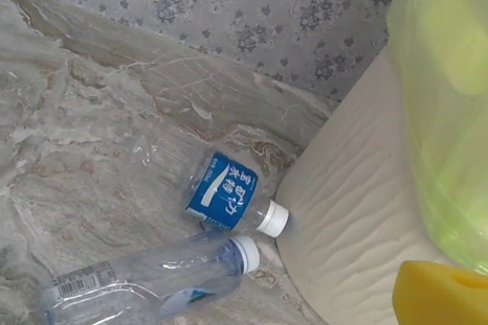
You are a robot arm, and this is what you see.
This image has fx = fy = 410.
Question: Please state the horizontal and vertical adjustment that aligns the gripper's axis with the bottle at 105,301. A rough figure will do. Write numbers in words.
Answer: Left by six centimetres, down by sixteen centimetres

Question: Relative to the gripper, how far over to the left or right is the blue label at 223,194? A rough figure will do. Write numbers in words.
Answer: Right by three centimetres

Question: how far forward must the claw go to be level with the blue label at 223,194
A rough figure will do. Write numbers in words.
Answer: Twenty-three centimetres

